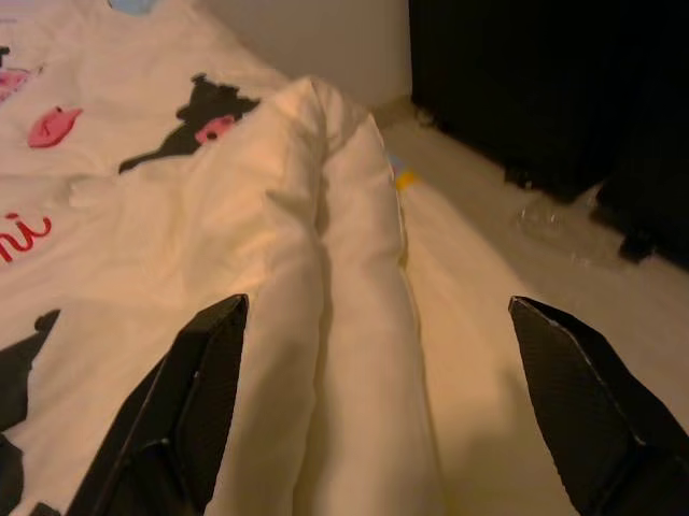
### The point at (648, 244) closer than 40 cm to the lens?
no

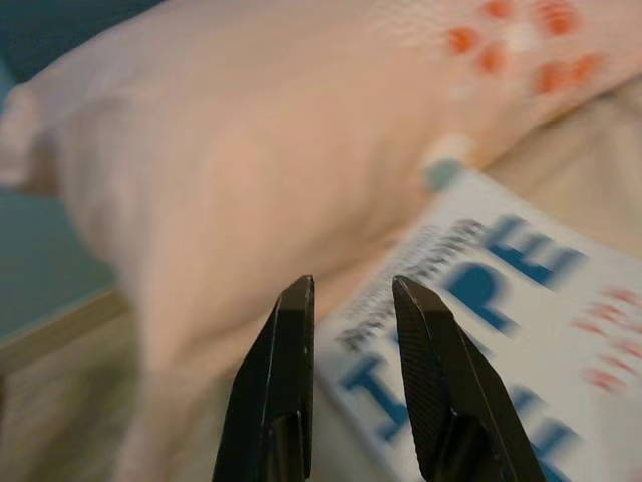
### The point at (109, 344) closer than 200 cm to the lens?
yes

